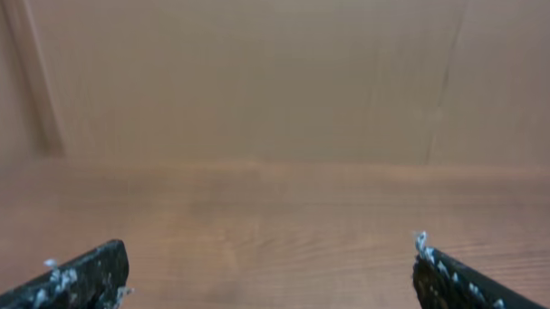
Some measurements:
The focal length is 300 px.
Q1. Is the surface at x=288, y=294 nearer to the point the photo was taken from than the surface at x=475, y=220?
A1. Yep

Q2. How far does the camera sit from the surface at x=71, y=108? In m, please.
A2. 0.623

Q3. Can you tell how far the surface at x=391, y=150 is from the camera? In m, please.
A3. 0.638

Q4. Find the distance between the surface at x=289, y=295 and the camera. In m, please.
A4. 0.331

